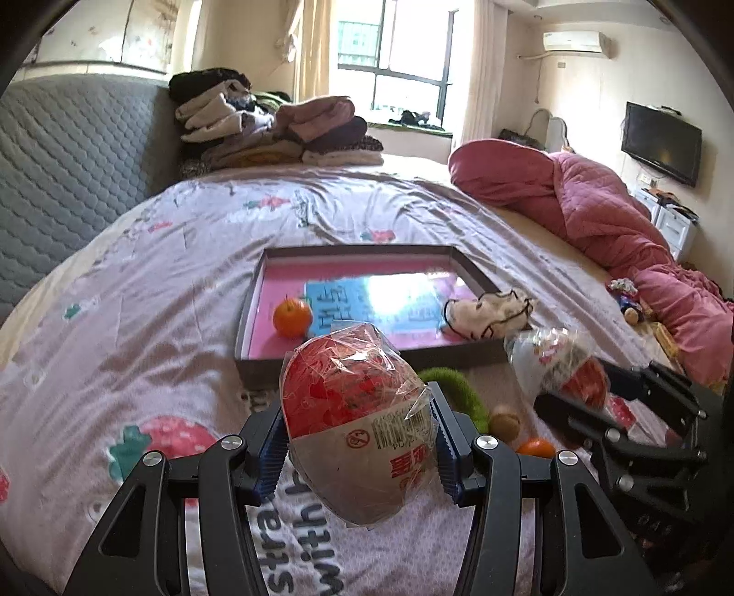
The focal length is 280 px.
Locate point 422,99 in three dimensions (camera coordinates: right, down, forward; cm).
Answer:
(75.0, -270.8, 275.0)

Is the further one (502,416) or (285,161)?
(285,161)

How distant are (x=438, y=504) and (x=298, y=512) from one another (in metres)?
0.10

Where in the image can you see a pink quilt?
(597, 206)

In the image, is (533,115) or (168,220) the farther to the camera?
(533,115)

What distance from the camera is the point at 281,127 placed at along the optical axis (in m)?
1.08

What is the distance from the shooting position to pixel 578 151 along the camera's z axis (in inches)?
70.52

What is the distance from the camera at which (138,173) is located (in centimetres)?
69.5

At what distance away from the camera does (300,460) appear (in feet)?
0.25

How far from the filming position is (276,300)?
1.095ft

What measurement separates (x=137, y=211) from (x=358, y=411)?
901 millimetres

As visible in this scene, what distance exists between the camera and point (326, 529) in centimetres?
14.4

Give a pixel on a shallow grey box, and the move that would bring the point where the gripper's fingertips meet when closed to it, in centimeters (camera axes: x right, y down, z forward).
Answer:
(257,284), offset (-13.1, -7.3, 20.6)

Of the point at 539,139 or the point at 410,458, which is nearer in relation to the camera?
the point at 410,458

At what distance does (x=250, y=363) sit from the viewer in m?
0.22

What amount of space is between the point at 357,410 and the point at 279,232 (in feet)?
1.56

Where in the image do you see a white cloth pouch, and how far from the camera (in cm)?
(490,312), 24.6 cm

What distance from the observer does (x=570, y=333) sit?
0.422 feet

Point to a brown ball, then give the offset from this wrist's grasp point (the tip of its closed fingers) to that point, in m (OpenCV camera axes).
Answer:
[504,424], offset (0.110, 0.050, 0.057)

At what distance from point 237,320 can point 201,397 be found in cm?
10.7

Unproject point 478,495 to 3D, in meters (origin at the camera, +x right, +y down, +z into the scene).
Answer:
(0.032, 0.050, 0.062)
